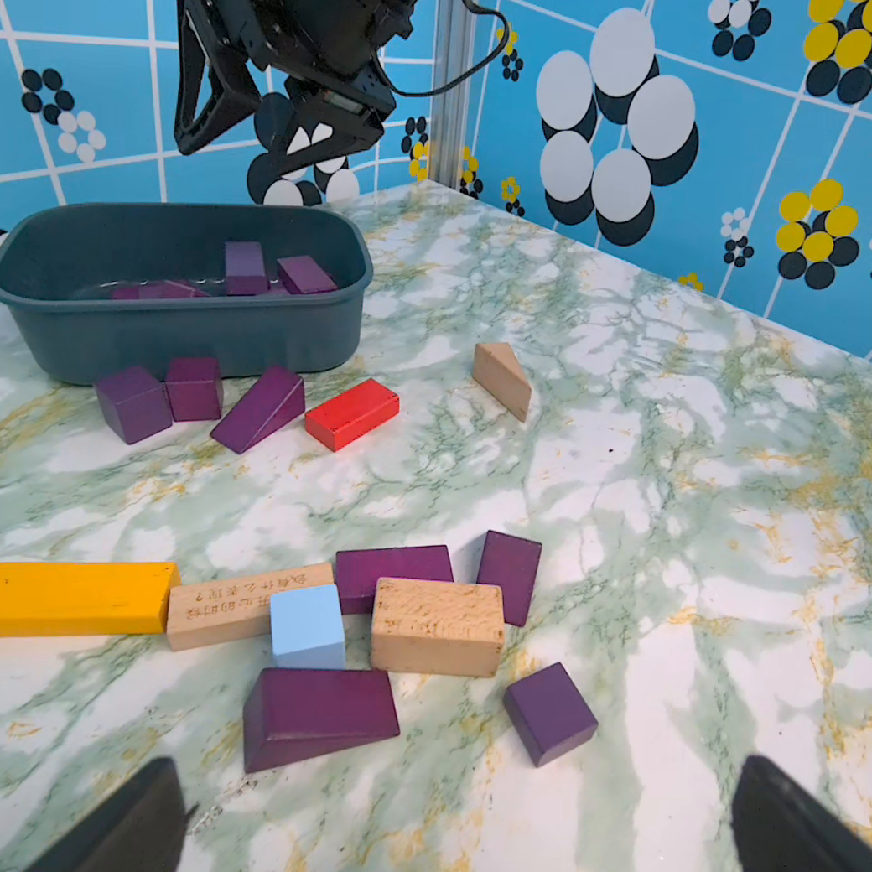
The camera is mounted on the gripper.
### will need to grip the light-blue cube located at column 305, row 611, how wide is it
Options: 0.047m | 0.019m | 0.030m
0.030m

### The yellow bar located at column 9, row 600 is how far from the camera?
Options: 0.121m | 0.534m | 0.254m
0.254m

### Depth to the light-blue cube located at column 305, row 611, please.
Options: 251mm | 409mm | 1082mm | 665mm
251mm

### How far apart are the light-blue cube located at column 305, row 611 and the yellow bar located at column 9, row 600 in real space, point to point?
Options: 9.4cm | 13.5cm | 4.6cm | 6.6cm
13.5cm

